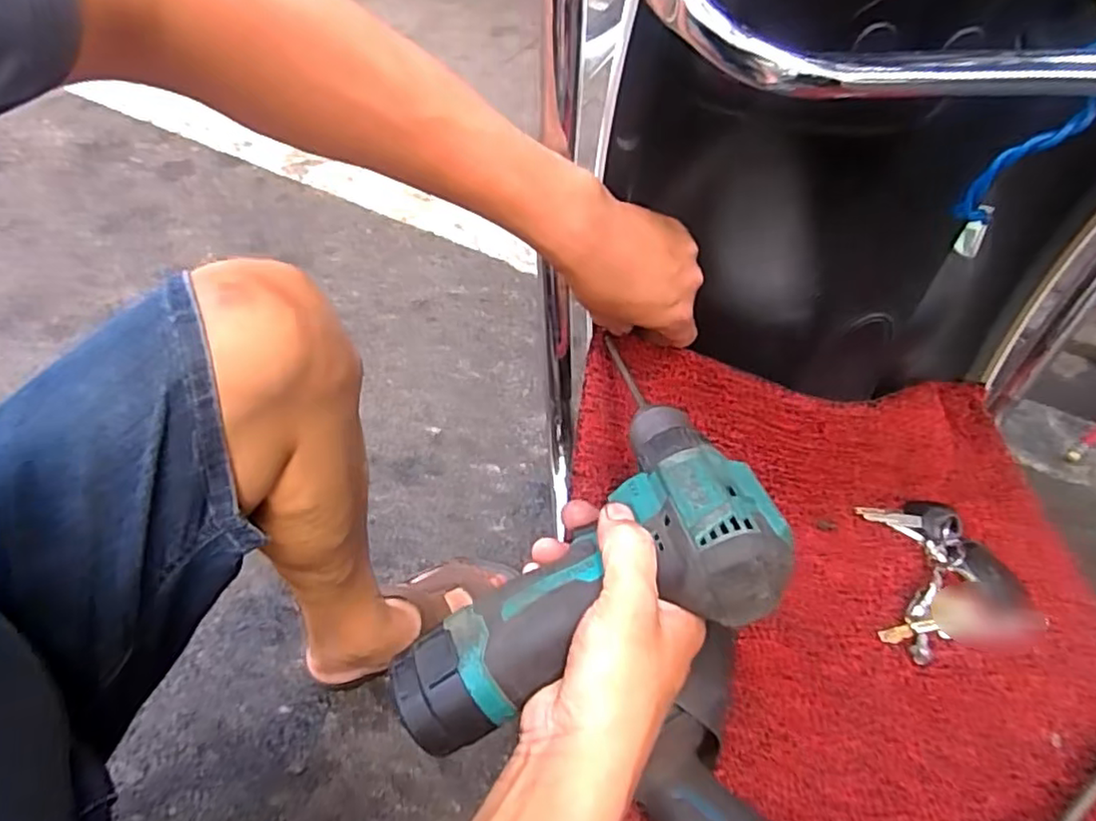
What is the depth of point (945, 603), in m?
0.48
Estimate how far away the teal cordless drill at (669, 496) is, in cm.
32.6
